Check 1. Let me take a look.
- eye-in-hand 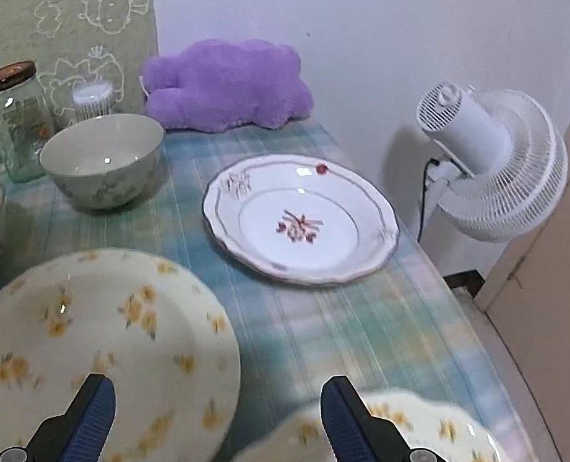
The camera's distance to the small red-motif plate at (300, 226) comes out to 361mm.
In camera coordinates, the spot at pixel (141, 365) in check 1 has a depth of 236mm.
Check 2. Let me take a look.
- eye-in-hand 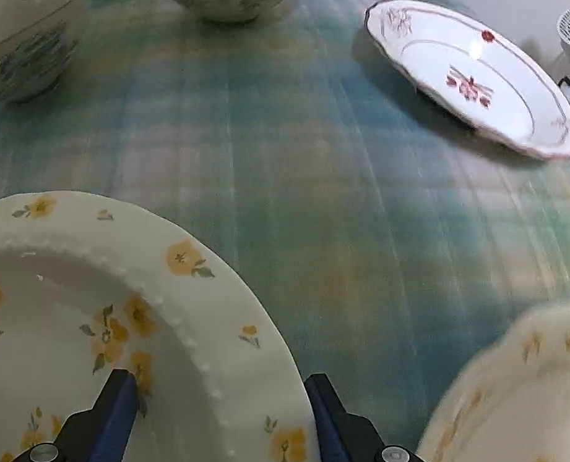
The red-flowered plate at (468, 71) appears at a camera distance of 266mm.
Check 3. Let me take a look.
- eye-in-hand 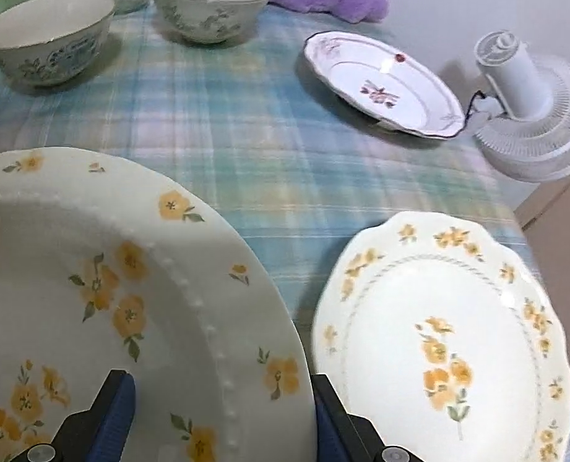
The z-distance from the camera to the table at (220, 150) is 279mm.
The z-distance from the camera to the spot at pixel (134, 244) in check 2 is 117mm.
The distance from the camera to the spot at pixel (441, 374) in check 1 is 266mm.
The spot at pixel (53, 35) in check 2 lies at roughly 166mm from the camera.
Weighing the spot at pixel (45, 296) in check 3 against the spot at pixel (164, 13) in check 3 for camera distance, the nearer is the spot at pixel (45, 296) in check 3.
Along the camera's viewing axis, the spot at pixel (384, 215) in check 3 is 284mm out.
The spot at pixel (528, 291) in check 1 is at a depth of 1062mm.
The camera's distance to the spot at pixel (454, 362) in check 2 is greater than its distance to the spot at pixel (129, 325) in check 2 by 37mm.
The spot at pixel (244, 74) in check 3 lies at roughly 349mm from the camera.
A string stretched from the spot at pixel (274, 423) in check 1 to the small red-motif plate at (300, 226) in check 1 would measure 189mm.
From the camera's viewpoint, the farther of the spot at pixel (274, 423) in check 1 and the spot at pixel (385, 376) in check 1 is the spot at pixel (385, 376) in check 1.
